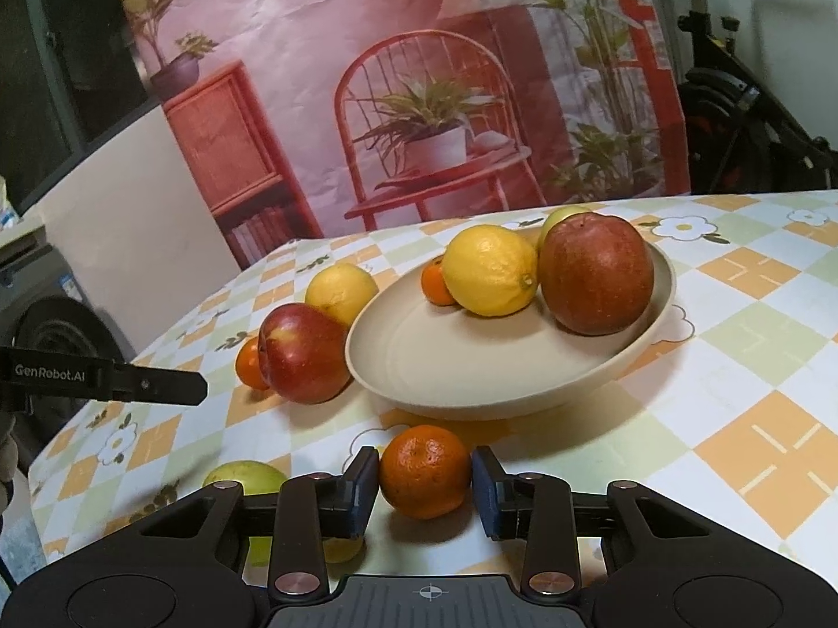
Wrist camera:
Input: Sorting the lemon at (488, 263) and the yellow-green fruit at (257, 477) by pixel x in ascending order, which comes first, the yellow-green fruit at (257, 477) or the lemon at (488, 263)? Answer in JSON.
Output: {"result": "the yellow-green fruit"}
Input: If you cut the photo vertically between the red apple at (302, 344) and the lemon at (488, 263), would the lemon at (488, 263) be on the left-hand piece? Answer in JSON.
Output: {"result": "no"}
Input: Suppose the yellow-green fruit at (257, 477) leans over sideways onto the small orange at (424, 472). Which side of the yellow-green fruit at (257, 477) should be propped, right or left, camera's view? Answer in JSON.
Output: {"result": "right"}
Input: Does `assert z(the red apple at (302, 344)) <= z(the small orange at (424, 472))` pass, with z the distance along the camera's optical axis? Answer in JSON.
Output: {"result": "no"}
